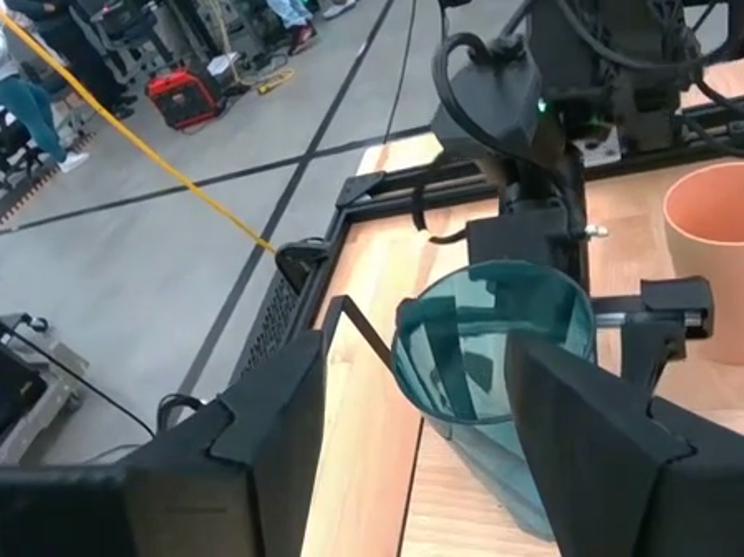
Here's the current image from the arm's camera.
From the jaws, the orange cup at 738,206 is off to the right as seen in the photo.
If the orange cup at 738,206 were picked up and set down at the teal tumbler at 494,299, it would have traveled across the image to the left.
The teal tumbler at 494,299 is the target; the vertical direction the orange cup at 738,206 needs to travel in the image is down.
